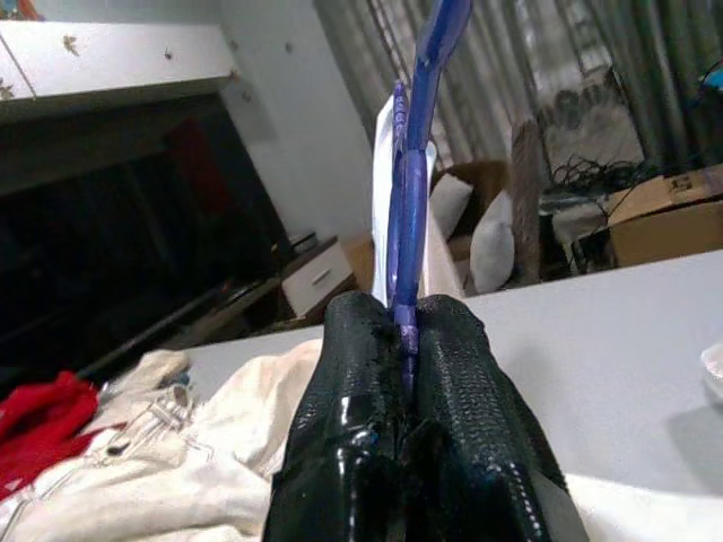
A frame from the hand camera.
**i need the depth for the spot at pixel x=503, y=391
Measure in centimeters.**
Estimated at 6.6 cm.

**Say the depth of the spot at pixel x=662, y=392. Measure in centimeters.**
The spot at pixel x=662, y=392 sits about 34.6 cm away.

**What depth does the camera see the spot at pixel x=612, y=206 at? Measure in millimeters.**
Somewhere near 1188 mm.

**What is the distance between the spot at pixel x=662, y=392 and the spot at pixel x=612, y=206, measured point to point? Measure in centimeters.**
~97.6 cm

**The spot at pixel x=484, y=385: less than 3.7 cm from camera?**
no

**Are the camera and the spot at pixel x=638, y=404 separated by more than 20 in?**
no

